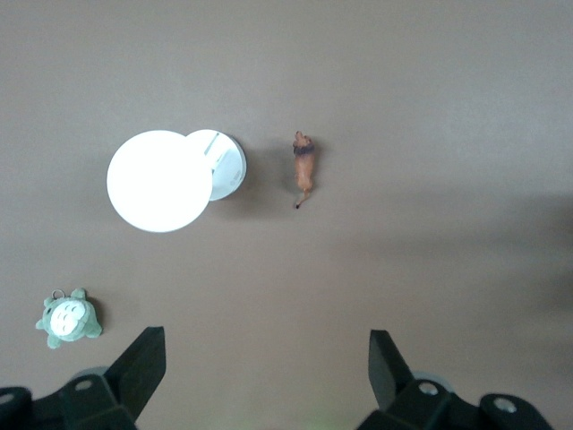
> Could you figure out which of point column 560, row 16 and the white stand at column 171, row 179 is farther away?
Point column 560, row 16.
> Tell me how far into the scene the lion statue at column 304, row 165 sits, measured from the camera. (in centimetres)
54.8 cm.
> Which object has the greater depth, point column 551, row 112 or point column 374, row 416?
Point column 551, row 112.
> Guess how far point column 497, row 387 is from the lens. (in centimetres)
65.1 cm.
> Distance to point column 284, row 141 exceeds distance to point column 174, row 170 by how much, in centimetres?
20.0 cm.
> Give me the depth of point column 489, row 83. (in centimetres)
56.4 cm.
